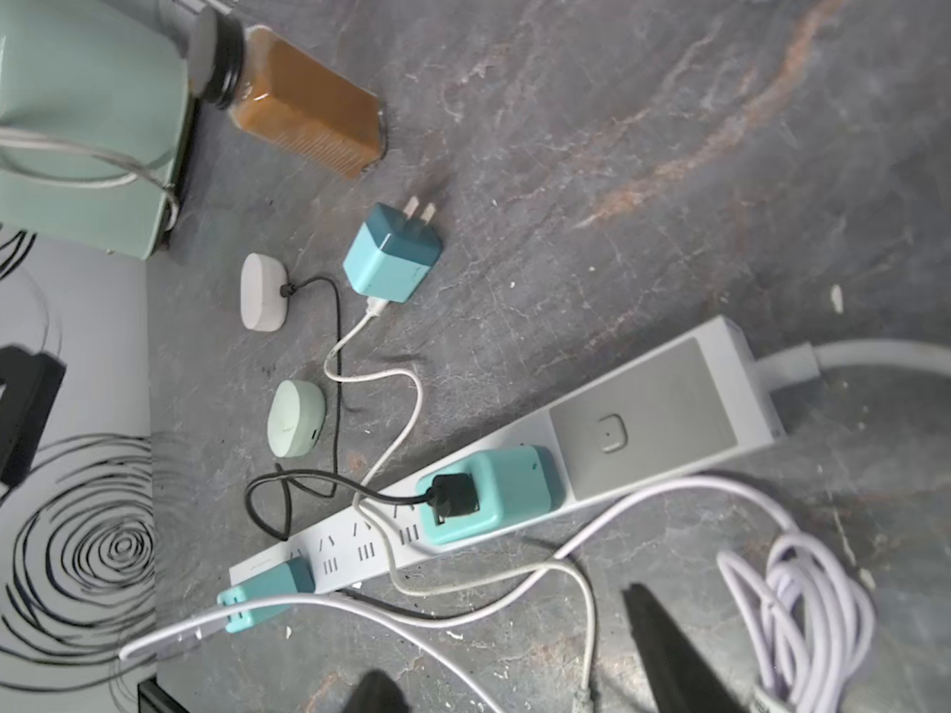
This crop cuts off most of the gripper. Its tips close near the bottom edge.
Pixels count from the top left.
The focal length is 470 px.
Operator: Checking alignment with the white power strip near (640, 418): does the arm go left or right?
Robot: Right.
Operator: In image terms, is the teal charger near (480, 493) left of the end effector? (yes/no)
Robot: Yes.
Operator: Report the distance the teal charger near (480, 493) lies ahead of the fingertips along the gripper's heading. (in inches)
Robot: Roughly 3.7 inches.
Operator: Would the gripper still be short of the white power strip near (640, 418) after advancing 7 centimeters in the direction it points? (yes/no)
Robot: Yes.
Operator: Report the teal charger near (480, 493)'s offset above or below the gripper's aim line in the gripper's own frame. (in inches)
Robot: Down: 1.0 inches.
